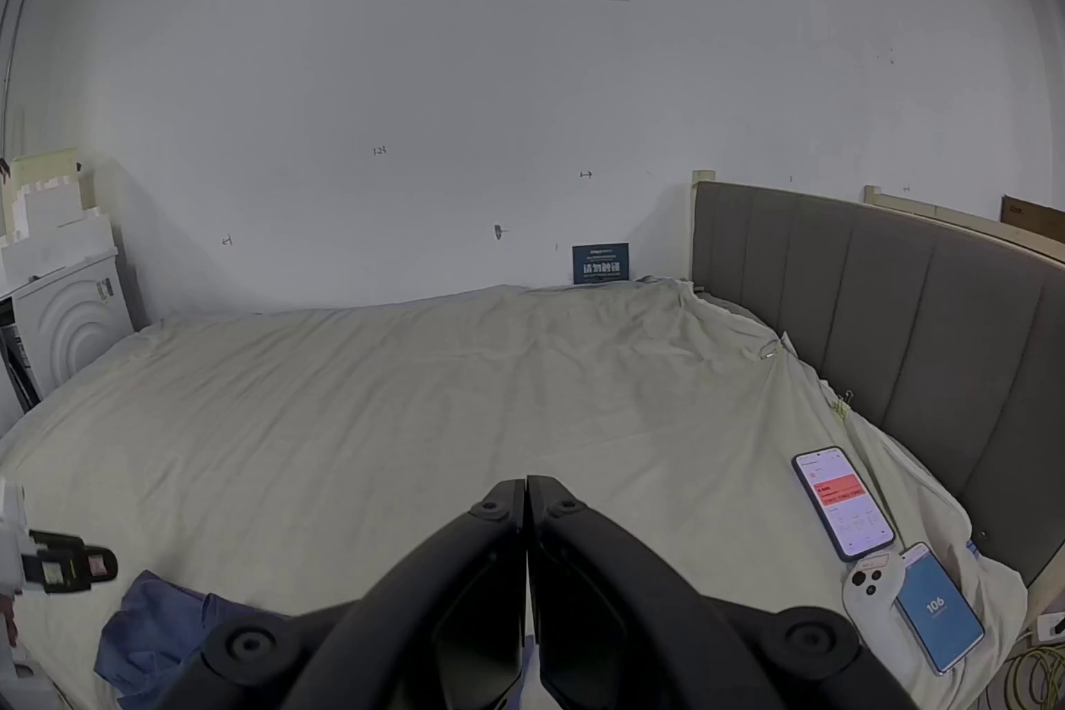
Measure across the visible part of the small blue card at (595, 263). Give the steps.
Real span ≈ 17.5 cm
Opposite edges: (573, 265), (628, 262)
Apparent span = √((628 − 573)² + (265 − 262)²) = 55 px
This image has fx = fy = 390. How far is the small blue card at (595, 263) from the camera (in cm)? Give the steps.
Distance = focal length × real span / apparent span = 390 × 17.5 / 55 = 124.1 cm
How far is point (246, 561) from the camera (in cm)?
30.8
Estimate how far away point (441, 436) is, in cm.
53.3
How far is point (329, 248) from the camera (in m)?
1.151
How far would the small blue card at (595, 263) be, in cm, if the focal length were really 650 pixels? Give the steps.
Distance = focal length × real span / apparent span = 650 × 17.5 / 55 = 206.8 cm
